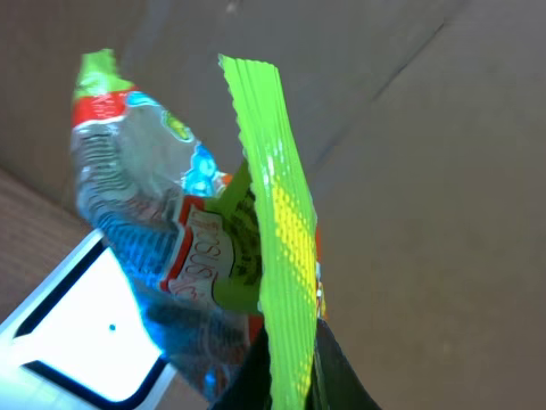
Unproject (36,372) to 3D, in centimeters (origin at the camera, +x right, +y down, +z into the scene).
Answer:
(-11.4, 8.1, 18.4)

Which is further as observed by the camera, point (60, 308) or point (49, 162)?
point (49, 162)

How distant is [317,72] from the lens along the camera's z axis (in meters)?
0.222

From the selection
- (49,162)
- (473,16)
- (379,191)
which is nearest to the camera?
(473,16)

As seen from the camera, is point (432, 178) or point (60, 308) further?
point (432, 178)

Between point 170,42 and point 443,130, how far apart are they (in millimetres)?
180

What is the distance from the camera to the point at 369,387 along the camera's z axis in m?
0.363

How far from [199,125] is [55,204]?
0.158 metres

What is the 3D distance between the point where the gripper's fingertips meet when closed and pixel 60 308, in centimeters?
16.0

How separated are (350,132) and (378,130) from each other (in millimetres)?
17

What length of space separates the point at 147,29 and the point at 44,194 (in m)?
0.177

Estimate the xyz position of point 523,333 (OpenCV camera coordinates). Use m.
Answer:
(0.201, 0.103, 0.282)

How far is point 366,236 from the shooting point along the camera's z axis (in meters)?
0.273

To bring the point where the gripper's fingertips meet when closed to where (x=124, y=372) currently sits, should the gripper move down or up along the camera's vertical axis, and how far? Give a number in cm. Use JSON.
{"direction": "down", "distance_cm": 5.5}

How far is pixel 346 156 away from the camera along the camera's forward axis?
24.5cm

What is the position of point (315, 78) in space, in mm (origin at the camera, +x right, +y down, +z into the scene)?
(26, -78, 225)

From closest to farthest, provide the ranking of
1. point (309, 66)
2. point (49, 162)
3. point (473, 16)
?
point (473, 16)
point (309, 66)
point (49, 162)

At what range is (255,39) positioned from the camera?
0.729 ft

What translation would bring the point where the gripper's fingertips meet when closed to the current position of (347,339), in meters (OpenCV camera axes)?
(0.063, 0.089, 0.241)

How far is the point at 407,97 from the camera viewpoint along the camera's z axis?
0.711 ft

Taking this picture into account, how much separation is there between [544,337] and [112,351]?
31.3 cm

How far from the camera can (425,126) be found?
0.223 meters

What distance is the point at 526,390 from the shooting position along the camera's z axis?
1.027ft

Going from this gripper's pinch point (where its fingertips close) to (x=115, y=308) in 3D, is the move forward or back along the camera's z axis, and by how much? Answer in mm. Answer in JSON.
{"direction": "forward", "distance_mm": 119}

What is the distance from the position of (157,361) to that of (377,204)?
170 millimetres

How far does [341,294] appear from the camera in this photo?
0.309 m

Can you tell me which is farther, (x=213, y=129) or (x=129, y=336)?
(x=213, y=129)
